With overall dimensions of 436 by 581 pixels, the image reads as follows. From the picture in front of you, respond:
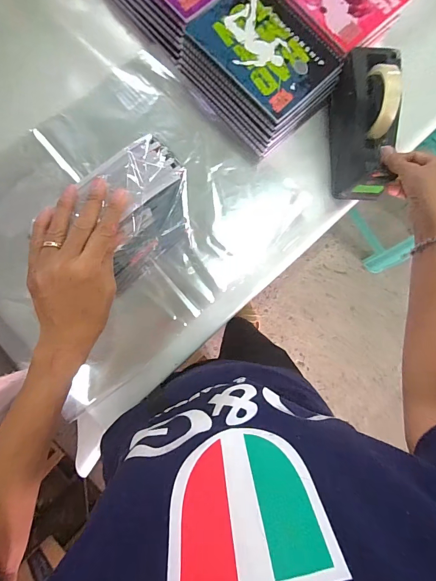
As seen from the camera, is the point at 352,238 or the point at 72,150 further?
the point at 352,238

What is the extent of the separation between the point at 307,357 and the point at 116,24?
3.654 ft

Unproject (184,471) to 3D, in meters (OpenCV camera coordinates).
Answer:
(-0.024, 0.129, 0.246)

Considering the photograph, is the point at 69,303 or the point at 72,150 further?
the point at 72,150

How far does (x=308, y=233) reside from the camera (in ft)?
1.748

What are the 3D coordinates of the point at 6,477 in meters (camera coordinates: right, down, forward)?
(-0.183, 0.161, 0.295)

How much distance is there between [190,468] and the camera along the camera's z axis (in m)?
0.248

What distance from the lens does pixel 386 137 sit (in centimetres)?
47.4

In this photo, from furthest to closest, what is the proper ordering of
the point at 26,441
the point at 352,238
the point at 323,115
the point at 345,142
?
the point at 352,238 > the point at 323,115 > the point at 345,142 > the point at 26,441

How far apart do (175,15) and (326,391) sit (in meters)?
1.187

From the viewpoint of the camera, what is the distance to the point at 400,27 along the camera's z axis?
54.4 cm

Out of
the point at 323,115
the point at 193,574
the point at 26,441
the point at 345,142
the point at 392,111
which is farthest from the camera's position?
the point at 323,115

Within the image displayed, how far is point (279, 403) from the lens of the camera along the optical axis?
12.32 inches

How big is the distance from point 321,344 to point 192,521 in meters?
1.132

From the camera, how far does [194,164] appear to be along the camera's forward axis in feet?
1.722

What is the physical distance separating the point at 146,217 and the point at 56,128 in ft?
0.958

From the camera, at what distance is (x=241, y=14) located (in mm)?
470

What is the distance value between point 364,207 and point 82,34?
99.4 cm

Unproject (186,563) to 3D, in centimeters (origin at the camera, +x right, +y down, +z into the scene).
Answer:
(-1.8, 15.2, 19.4)

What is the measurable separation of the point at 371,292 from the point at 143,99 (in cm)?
105.7

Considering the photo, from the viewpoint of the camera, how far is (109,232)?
1.017 feet

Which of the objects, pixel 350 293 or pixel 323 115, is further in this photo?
pixel 350 293

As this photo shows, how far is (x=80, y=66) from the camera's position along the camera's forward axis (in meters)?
0.524
